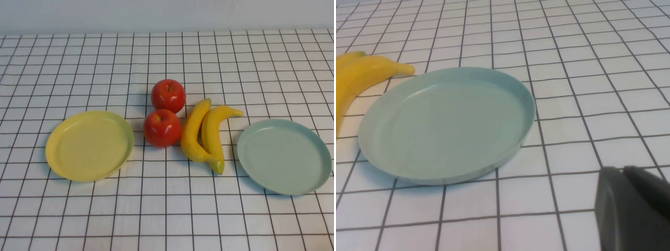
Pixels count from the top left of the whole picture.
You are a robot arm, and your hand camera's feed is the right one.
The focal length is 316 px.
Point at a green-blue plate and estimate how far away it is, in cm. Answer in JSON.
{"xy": [446, 122], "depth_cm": 36.2}
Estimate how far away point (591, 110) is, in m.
0.360
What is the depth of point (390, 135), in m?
0.353
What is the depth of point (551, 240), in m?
0.248
